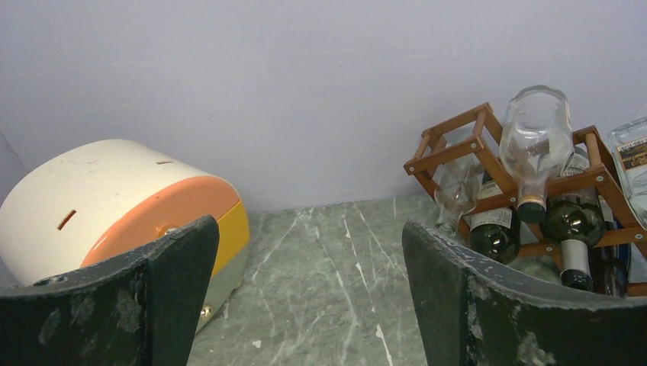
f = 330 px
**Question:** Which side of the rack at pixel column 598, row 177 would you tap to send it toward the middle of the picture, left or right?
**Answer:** right

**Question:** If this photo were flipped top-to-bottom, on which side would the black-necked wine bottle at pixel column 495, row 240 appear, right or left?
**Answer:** right

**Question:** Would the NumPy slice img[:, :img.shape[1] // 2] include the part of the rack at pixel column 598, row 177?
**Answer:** no

